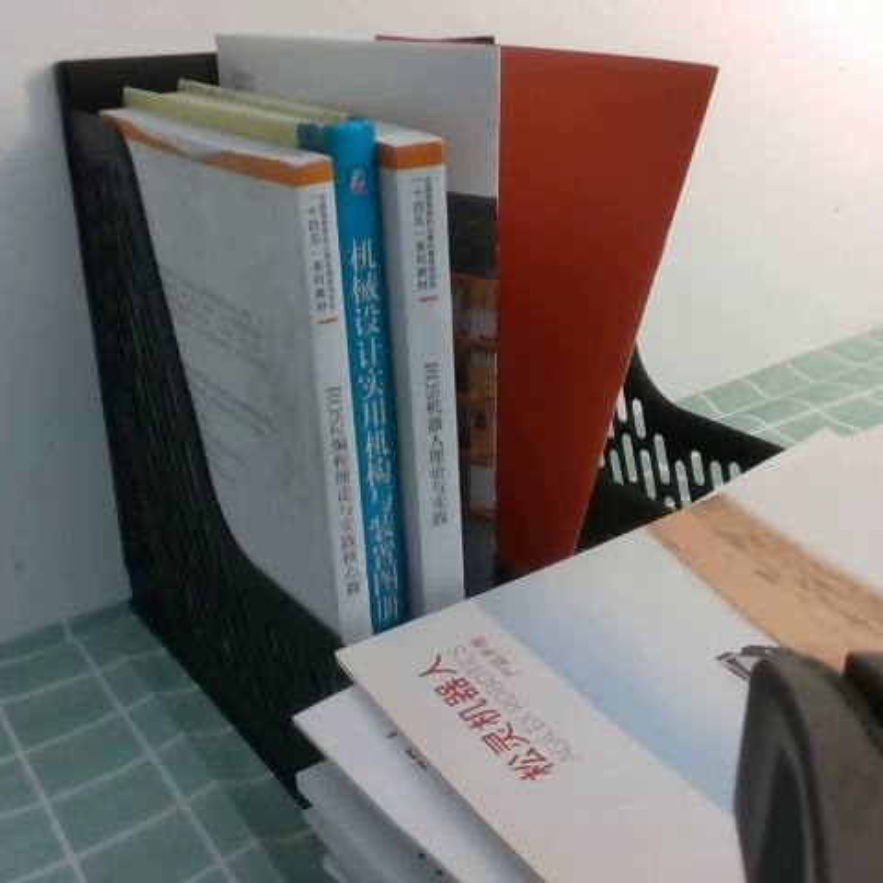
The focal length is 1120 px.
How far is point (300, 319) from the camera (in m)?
0.360
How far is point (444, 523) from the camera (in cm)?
41.1
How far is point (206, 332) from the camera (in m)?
0.431
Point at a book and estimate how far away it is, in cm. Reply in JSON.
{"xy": [252, 280], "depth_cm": 38.1}
